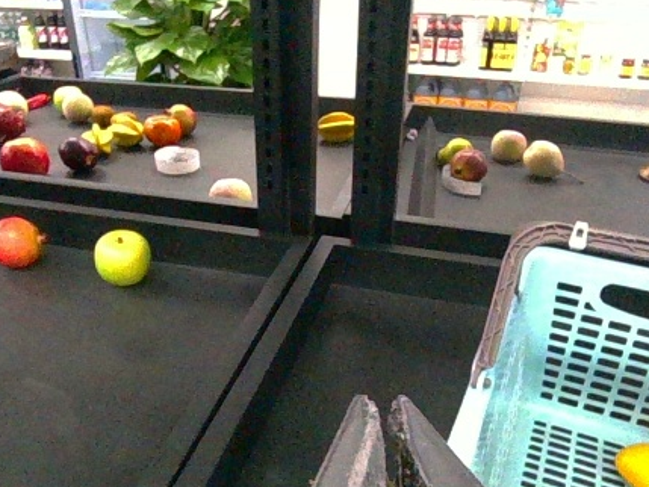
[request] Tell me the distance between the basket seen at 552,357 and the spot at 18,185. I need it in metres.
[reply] Approximately 0.974 metres.
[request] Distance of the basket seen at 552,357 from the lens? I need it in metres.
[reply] Close to 0.663 metres.
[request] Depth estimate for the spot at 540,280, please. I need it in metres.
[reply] I'd estimate 0.640 metres.
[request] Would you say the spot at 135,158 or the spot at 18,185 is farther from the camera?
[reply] That would be the spot at 135,158.
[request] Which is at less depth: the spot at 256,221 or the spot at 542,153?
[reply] Should be the spot at 256,221.
